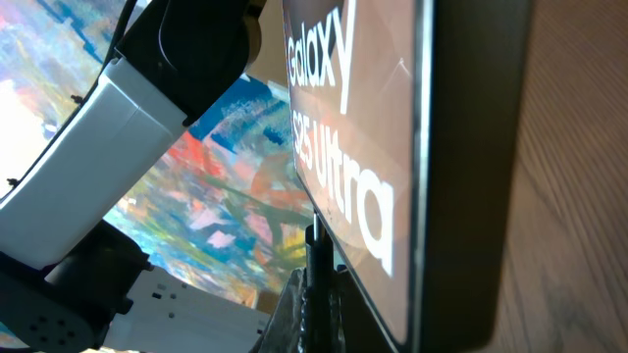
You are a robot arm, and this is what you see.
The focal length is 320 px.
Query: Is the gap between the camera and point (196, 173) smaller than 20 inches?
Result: nope
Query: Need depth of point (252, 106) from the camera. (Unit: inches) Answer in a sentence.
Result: Point (252, 106) is at a depth of 32.4 inches.
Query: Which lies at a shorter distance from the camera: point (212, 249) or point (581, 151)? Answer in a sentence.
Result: In the depth comparison of point (212, 249) and point (581, 151), the closer one is point (581, 151).
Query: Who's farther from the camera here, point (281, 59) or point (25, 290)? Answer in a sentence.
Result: Checking point (281, 59) against point (25, 290), the farther from the camera turns out to be point (281, 59).
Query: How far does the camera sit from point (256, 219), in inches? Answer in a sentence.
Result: From the lens, point (256, 219) is about 46.5 inches away.
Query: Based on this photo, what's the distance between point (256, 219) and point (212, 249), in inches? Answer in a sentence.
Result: The estimated distance from point (212, 249) to point (256, 219) is 14.0 inches.
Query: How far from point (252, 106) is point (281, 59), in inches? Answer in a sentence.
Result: Between point (281, 59) and point (252, 106), the distance is 6.3 inches.
